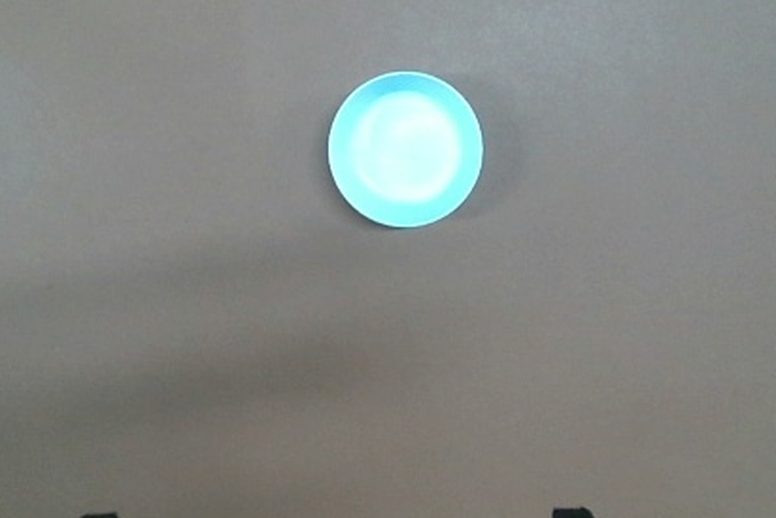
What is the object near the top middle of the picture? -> A light blue bowl or dish
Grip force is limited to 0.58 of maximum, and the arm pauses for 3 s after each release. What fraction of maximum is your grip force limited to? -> My grip force is limited to 0.58 of maximum.
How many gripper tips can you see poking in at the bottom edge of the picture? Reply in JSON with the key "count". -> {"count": 2}
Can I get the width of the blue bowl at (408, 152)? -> ~12.6 cm.
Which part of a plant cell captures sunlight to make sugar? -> The chloroplast
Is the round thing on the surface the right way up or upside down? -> Right way up
